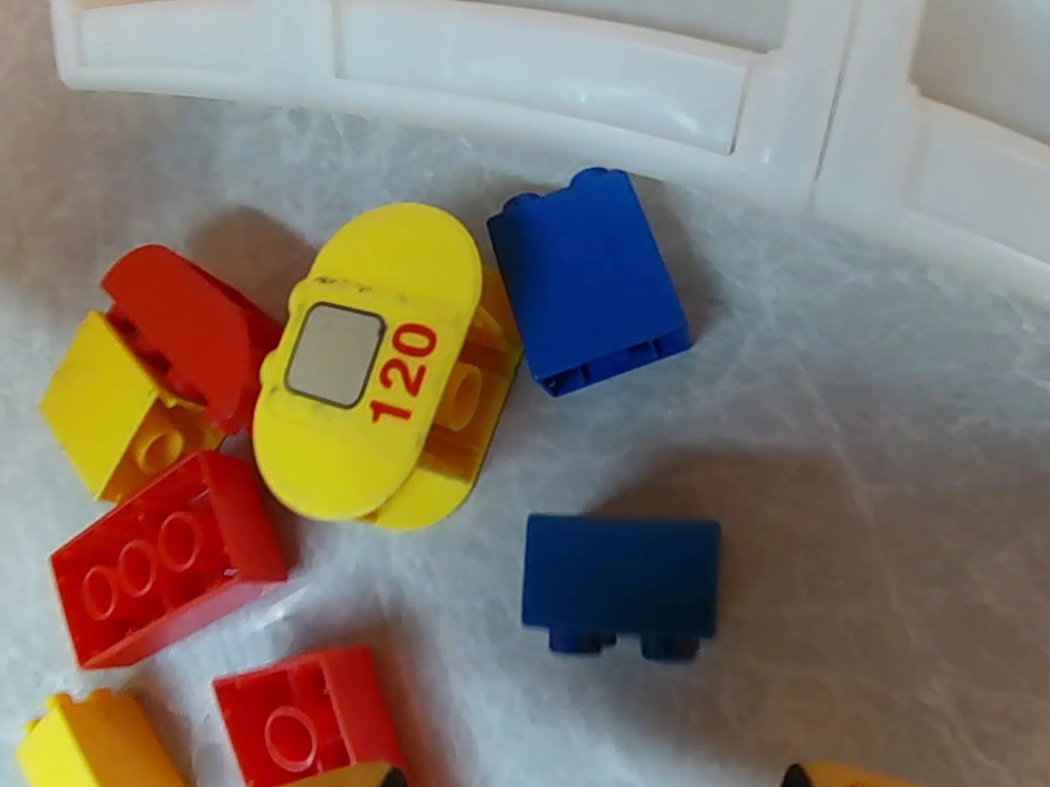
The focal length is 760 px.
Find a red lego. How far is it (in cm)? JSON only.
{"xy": [188, 548], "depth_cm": 15.0}
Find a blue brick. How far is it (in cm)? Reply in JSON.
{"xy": [595, 301], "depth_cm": 14.6}
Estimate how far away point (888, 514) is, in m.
0.14
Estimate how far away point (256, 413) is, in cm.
13.9
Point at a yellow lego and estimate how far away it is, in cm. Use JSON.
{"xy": [98, 770], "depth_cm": 13.4}
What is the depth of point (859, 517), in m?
0.14
